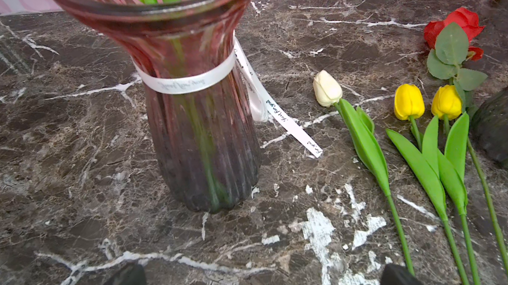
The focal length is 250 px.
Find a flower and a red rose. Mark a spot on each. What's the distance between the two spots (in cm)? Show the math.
Flower: pixel (409, 106), depth: about 31.8 cm
Red rose: pixel (461, 17), depth: about 36.7 cm
Offset across the image: about 16.7 cm
Depth offset = 36.7 - 31.8 = 4.9 cm
Straight-line distance = sqrt(offset across the image^2 + depth offset^2) = sqrt(16.7^2 + 4.9^2) = 17.4 cm
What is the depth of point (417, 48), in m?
0.425
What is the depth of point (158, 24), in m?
0.090
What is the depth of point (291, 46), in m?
0.417
